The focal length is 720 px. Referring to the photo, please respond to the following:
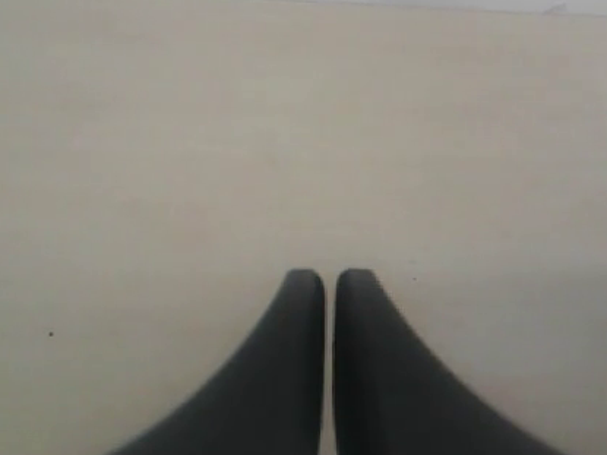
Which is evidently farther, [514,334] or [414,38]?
[414,38]

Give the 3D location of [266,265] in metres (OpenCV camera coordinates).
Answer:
(-0.020, 0.020, 0.391)

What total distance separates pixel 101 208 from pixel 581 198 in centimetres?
30.1

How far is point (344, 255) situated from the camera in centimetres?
40.2

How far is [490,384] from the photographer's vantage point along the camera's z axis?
344 mm

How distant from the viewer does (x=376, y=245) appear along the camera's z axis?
0.411 m

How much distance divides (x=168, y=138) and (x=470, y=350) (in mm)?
238

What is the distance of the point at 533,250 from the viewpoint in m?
0.421

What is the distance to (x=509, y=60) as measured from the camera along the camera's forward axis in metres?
0.617

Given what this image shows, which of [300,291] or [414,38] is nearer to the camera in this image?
[300,291]

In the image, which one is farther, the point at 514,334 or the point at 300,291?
the point at 514,334

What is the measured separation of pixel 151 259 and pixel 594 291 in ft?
0.795

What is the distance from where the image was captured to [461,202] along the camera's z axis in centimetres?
45.1

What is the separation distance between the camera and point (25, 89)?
0.503 m

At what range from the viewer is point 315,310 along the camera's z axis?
4.03 inches

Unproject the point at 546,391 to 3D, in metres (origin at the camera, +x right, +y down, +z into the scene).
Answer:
(0.114, 0.076, 0.344)

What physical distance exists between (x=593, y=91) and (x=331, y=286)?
54.9cm

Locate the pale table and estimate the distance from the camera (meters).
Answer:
(88,136), 0.467 meters
